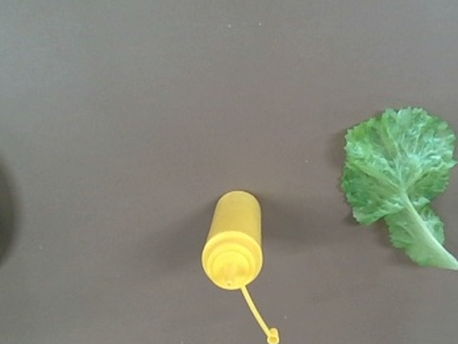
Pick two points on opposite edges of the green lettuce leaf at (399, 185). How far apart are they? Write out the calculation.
True size ≈ 13.7 cm
Edges: (397, 111), (402, 248)
Apparent size = √((402 - 397)² + (248 - 111)²) = 137 px
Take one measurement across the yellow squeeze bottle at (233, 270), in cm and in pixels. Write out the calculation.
True size ≈ 4.2 cm
Edges: (206, 275), (261, 267)
Apparent size = √((261 - 206)² + (275 - 267)²) = 56 px
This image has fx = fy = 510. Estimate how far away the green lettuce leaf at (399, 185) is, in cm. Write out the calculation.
Depth = focal length × true size / apparent size = 510 × 13.7 / 137 = 51.0 cm
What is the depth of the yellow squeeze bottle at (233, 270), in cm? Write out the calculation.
Depth = focal length × true size / apparent size = 510 × 4.2 / 56 = 38.2 cm
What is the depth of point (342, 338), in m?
0.576
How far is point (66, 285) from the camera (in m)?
0.559
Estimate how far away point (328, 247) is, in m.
0.541
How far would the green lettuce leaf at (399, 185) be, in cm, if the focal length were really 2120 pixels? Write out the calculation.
Depth = focal length × true size / apparent size = 2120 × 13.7 / 137 = 212.0 cm
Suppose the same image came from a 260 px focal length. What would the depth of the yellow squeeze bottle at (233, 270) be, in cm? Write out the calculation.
Depth = focal length × true size / apparent size = 260 × 4.2 / 56 = 19.5 cm
